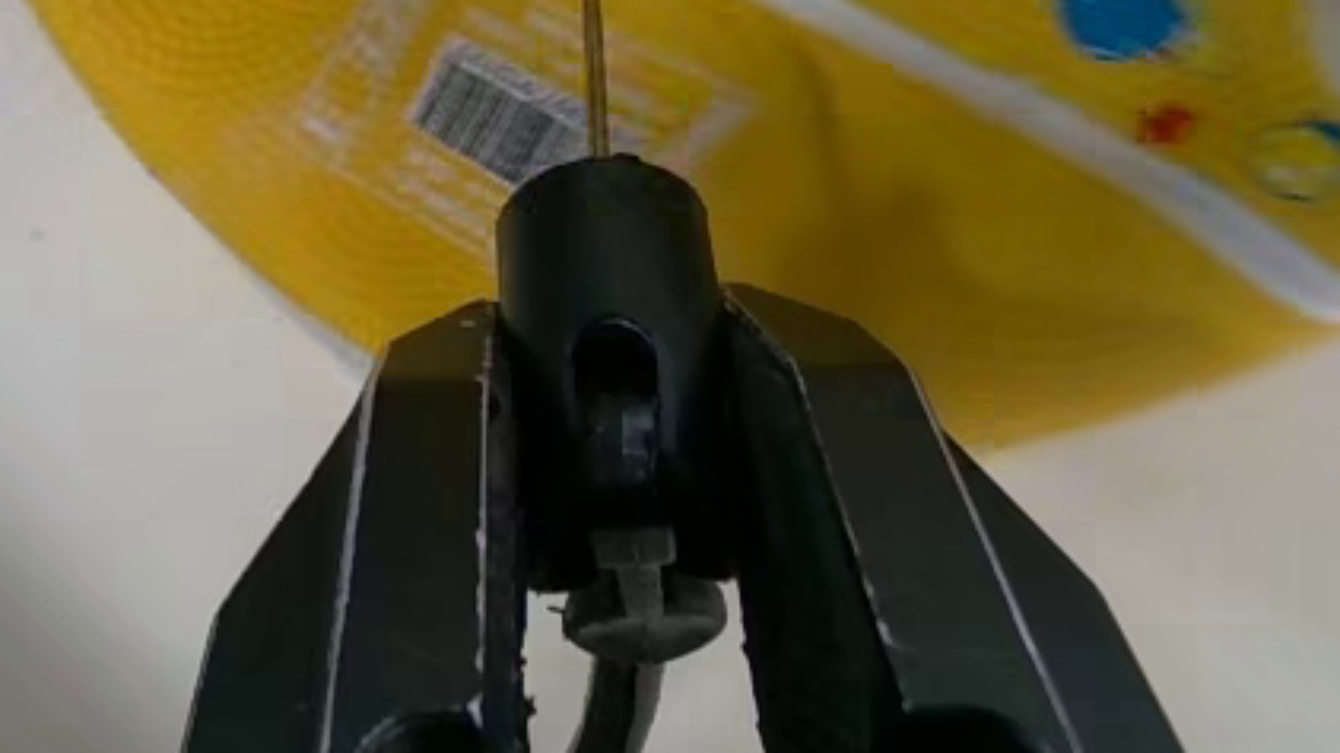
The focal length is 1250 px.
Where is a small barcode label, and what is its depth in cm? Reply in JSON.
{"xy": [481, 106], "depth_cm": 15.1}
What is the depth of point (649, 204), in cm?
9.8
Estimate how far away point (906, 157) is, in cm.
13.0
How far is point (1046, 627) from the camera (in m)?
0.063
